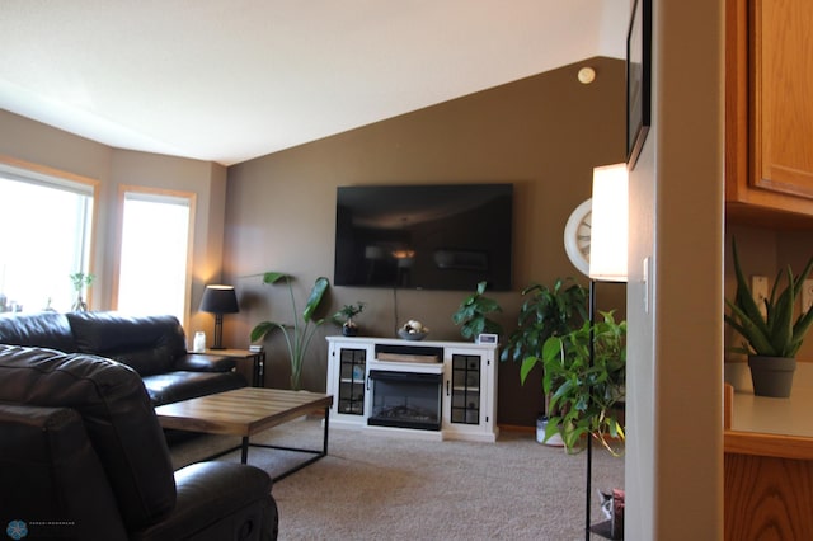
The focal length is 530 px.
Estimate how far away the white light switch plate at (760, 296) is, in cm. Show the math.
Edge pixels: (762, 276), (762, 316)
True size: about 11.1 cm
Size in the image = 316 - 276 = 40 px
Depth = focal length * true size / size in the image = 530 * 11.1 / 40 = 147.1 cm
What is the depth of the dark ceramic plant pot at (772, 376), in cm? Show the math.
Edge pixels: (748, 365), (796, 365)
True size: about 11.4 cm
Size in the image = 796 - 748 = 48 px
Depth = focal length * true size / size in the image = 530 * 11.4 / 48 = 125.9 cm
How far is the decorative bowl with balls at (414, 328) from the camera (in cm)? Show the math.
Edge pixels: (397, 330), (428, 330)
True size: about 26.1 cm
Size in the image = 428 - 397 = 31 px
Depth = focal length * true size / size in the image = 530 * 26.1 / 31 = 446.2 cm
